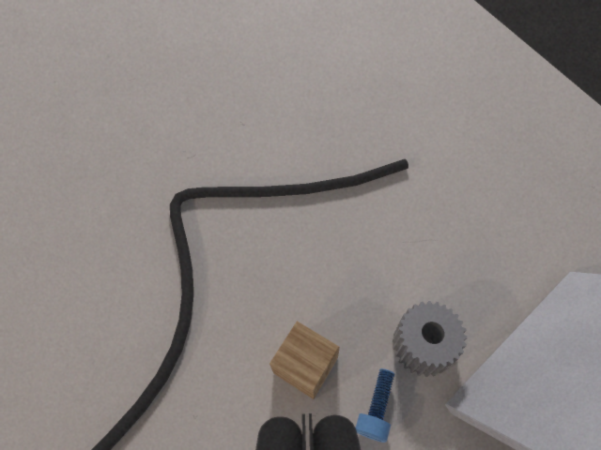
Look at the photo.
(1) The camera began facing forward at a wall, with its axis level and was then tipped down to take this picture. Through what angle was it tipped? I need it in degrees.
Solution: 61 deg.
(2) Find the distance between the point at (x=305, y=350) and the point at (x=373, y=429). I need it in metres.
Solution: 0.046 m.
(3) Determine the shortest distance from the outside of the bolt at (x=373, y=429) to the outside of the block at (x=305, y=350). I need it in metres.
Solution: 0.021 m.
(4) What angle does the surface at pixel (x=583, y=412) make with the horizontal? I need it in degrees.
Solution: 55 deg.
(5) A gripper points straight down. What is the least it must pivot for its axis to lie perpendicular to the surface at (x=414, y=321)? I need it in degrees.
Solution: 0 deg.
